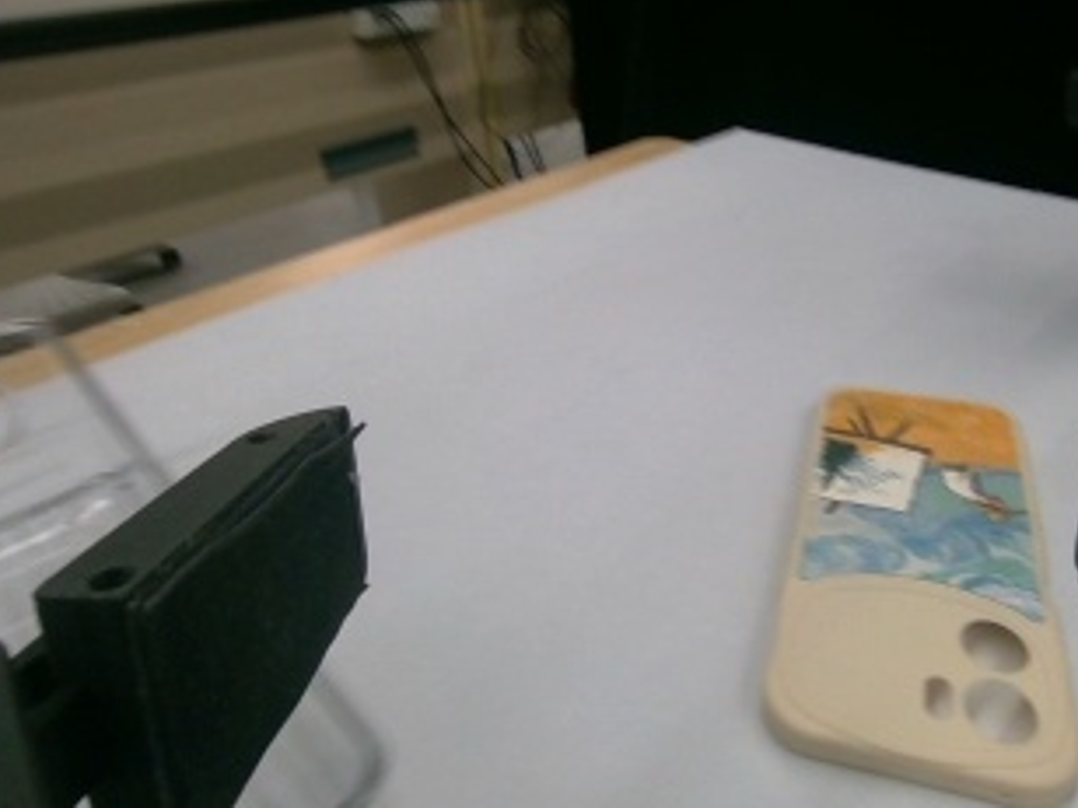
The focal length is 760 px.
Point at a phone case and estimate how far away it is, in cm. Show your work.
Position in the image: (918, 582)
Edges: (787, 563), (1055, 616)
Size in pixels = sqrt((1055 - 787)^2 + (616 - 563)^2) = 273 px
True size ≈ 8.0 cm
Distance from the camera = focal length * true size / size in pixels = 760 * 8.0 / 273 = 22.3 cm
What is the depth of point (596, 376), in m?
0.368
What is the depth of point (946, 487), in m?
0.272
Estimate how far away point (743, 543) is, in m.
0.272
